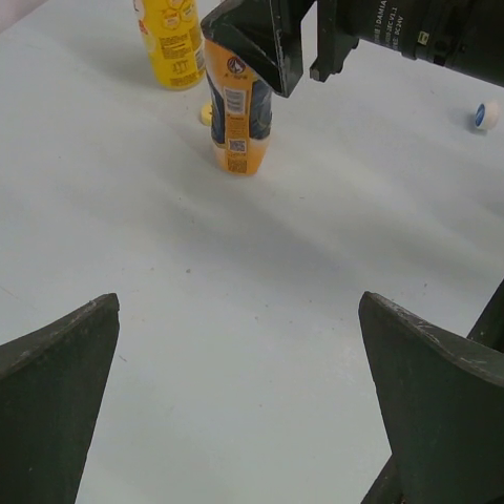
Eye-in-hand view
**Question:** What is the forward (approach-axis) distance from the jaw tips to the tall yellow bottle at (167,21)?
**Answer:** 0.381 metres.

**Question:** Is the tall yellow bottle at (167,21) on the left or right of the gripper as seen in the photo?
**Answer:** Left.

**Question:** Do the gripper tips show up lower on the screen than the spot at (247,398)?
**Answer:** No.

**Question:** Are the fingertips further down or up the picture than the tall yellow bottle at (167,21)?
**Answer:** Down.

